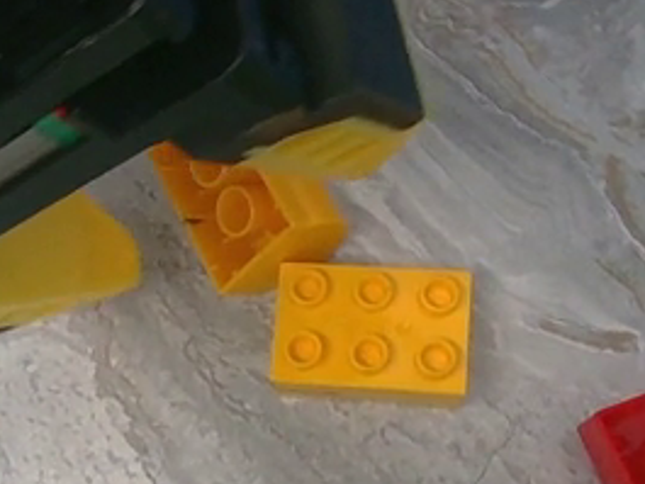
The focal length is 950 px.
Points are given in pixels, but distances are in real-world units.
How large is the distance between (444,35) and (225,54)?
0.17 m

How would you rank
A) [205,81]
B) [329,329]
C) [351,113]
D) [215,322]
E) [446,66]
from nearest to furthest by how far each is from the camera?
[205,81], [351,113], [329,329], [215,322], [446,66]

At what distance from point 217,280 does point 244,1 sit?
12.3 cm

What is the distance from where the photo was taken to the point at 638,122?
0.918 ft

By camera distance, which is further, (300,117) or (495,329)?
(495,329)

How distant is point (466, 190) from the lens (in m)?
0.27

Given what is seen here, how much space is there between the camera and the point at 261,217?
9.56 inches

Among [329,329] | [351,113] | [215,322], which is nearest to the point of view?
[351,113]

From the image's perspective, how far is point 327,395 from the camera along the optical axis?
0.812 feet

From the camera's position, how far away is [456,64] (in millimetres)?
288

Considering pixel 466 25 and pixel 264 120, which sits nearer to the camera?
pixel 264 120

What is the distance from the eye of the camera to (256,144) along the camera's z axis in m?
0.15

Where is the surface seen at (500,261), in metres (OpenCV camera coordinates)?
(0.046, 0.006, 0.267)

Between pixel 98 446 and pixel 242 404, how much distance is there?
4.1 centimetres

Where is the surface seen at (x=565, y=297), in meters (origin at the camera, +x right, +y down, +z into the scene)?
(0.063, 0.016, 0.263)

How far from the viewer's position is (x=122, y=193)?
0.908 feet

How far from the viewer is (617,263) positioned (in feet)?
0.87

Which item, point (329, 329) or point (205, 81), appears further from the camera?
point (329, 329)

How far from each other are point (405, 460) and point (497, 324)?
44mm

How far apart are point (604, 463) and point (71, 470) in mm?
135

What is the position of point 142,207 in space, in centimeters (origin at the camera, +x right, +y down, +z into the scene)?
(-5.2, -1.0, 27.5)

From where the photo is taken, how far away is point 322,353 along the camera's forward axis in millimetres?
238

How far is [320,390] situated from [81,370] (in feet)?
0.22
